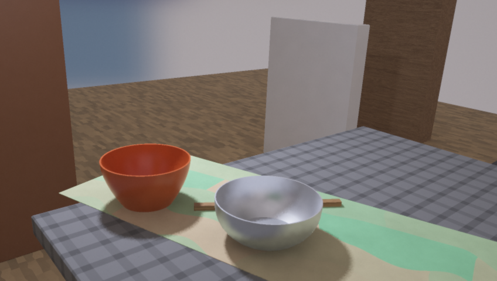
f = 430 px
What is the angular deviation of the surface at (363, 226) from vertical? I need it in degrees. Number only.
90

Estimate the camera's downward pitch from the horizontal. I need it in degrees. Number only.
19

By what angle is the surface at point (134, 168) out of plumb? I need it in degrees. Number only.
24

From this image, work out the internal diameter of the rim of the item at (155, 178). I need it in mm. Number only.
119

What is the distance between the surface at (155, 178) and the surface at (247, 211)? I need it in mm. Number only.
129

